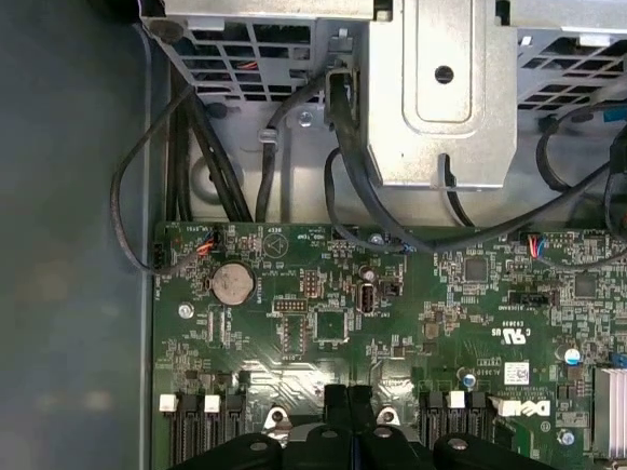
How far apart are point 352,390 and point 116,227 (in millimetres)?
112

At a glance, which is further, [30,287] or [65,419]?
[65,419]

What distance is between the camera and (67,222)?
140mm

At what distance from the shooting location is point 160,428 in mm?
210

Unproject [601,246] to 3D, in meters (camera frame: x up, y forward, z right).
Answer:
(-0.006, 0.218, 0.150)

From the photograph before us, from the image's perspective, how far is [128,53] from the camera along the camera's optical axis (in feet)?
0.61

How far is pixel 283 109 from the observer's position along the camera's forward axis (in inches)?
8.54

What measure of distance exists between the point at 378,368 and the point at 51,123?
0.567 ft

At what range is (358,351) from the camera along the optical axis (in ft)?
0.70

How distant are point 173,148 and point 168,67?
0.132 feet

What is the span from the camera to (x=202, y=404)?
0.20m

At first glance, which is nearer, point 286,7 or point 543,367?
point 286,7

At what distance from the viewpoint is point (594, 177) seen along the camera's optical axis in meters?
0.20

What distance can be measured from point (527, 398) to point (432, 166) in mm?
151

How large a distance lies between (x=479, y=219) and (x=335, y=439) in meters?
0.16

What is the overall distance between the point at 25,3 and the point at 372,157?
0.11m

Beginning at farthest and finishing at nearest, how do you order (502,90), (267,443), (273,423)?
(273,423), (502,90), (267,443)

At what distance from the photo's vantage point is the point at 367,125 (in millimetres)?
134

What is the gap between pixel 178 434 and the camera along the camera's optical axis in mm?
209

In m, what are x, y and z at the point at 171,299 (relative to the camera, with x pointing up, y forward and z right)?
(-0.032, 0.214, -0.071)

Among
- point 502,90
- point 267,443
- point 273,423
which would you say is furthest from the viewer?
point 273,423

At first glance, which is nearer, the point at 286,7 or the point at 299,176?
the point at 286,7

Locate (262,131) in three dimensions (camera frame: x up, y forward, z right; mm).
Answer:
(54, 226, -27)
